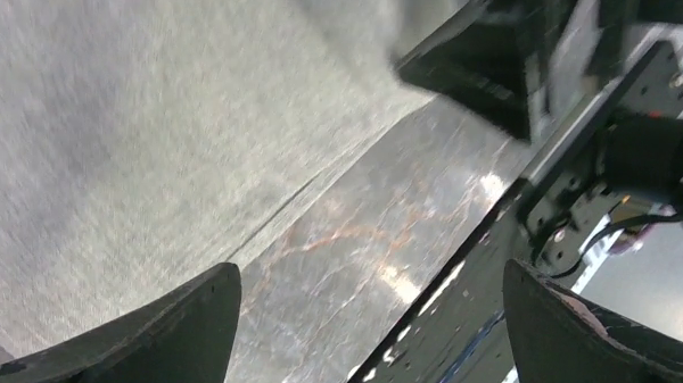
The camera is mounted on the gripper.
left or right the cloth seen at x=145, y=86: Left
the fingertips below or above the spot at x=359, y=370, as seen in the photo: Above
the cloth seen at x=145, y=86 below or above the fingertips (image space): Above
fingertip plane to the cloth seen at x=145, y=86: 9 centimeters
